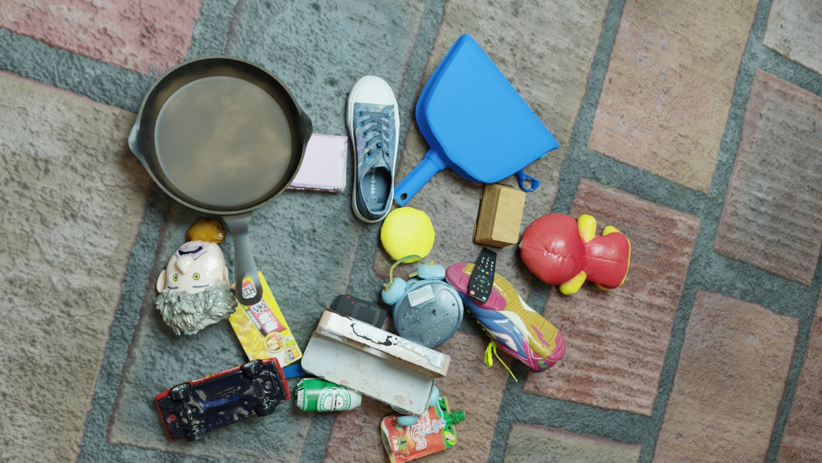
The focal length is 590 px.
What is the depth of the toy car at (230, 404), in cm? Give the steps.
Edge pixels: (163, 421), (285, 378)
Real size ~ 19.6 cm
Size in pixels = sqrt((285 - 163)**2 + (421 - 378)**2) = 129 px
Distance from the camera = focal length * real size / size in pixels = 590 * 19.6 / 129 = 89.6 cm
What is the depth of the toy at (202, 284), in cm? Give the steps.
Edge pixels: (196, 222), (196, 333)
Real size ~ 16.1 cm
Size in pixels = 333 - 222 = 111 px
Distance from the camera = focal length * real size / size in pixels = 590 * 16.1 / 111 = 85.6 cm
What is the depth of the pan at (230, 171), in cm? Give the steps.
Edge pixels: (135, 120), (261, 297)
Real size ~ 31.1 cm
Size in pixels = sqrt((261 - 135)**2 + (297 - 120)**2) = 217 px
Distance from the camera = focal length * real size / size in pixels = 590 * 31.1 / 217 = 84.6 cm
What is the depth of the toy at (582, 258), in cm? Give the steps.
Edge pixels: (520, 253), (631, 253)
Real size ~ 19.7 cm
Size in pixels = 631 - 520 = 111 px
Distance from the camera = focal length * real size / size in pixels = 590 * 19.7 / 111 = 104.7 cm
